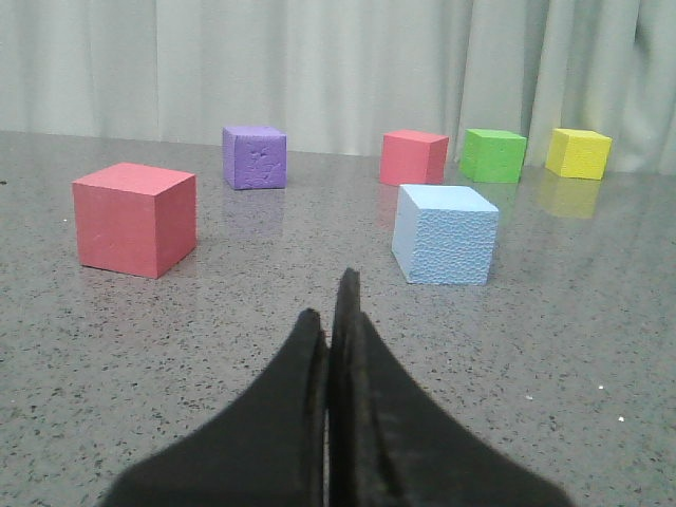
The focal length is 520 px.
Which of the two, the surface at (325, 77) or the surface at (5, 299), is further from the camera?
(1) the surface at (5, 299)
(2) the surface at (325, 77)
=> (2)
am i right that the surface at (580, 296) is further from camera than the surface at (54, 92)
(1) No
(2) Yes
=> (1)
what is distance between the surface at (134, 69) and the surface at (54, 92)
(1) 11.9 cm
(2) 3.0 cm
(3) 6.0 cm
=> (1)
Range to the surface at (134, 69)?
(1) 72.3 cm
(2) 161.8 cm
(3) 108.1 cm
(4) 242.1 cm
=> (1)
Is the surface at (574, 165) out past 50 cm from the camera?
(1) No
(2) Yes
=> (2)
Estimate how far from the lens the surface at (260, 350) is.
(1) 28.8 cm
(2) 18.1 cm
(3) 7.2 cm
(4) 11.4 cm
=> (1)
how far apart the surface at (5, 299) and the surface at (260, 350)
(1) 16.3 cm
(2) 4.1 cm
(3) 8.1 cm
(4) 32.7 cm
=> (1)
